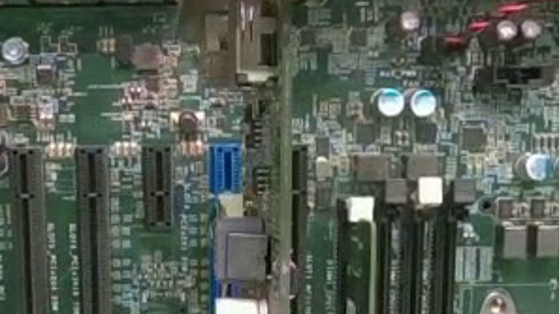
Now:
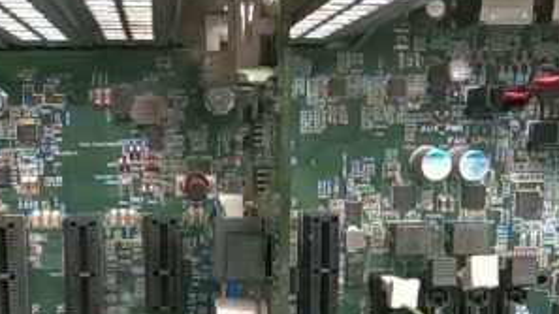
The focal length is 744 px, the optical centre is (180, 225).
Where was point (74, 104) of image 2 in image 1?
[84, 52]
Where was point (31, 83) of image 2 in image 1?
[48, 35]
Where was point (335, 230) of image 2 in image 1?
[305, 158]
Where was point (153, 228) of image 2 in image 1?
[150, 155]
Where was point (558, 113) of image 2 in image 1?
[498, 60]
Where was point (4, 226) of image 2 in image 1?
[25, 153]
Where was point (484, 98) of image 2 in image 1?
[431, 45]
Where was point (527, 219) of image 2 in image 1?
[473, 152]
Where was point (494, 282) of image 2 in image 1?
[438, 200]
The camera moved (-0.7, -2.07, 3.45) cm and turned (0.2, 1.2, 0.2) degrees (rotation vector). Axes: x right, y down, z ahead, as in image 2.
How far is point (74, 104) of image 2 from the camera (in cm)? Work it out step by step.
In image 1: (84, 52)
Lens distortion: small
With the camera's turn undone = (84, 52) rotated by (-0.2, -1.2, -0.2) degrees = (68, 55)
Shift in y = 55 - 104 = -49 px
Pixels from centre = 55 - 225 = -170 px
Depth = (focal length * move down - pixels from centre * move ahead) / shift = (744 * (-2.07) - (-170) * 3.45) / (-49) = (-1540.08 - (-586.5)) / (-49) = -953.58 / (-49) = 19.5 cm
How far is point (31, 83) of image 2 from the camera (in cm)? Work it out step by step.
In image 1: (48, 35)
Lens distortion: small
With the camera's turn undone = (48, 35) rotated by (-0.2, -1.2, -0.2) degrees = (31, 38)
Shift in y = 38 - 83 = -45 px
Pixels from centre = 38 - 225 = -187 px
Depth = (focal length * move down - pixels from centre * move ahead) / shift = (744 * (-2.07) - (-187) * 3.45) / (-45) = (-1540.08 - (-645.15)) / (-45) = -894.93 / (-45) = 19.9 cm
